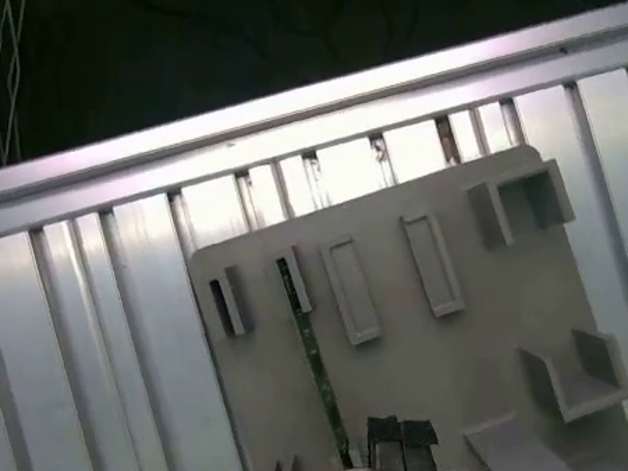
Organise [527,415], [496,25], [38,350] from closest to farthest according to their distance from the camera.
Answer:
[527,415]
[38,350]
[496,25]

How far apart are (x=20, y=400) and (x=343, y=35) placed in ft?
3.27

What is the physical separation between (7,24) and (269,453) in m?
1.21

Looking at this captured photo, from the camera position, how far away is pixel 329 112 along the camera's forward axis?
0.32 metres

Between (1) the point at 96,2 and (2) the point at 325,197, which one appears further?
(1) the point at 96,2

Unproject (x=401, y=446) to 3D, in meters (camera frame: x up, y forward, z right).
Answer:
(-0.057, 0.147, 0.024)

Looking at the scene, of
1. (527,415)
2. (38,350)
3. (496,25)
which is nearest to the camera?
(527,415)

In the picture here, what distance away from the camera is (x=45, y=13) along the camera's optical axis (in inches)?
46.51

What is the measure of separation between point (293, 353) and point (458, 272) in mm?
102

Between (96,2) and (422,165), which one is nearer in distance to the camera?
(422,165)

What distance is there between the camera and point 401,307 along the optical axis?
30.5cm

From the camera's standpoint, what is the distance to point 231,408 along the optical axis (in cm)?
31.8

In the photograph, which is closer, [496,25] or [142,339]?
[142,339]

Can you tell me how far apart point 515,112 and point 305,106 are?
0.12 meters

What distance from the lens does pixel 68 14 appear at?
117.8cm

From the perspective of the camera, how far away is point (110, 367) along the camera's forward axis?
0.32 m

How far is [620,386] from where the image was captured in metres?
0.26

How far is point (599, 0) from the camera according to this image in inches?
44.44

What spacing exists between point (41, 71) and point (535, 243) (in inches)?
45.86

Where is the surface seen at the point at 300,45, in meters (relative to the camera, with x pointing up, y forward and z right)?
(0.396, 1.150, -0.028)

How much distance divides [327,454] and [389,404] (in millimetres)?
44

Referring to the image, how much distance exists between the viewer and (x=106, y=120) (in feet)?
3.83

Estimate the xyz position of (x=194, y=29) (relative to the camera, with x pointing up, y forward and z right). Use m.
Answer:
(0.426, 1.161, -0.246)
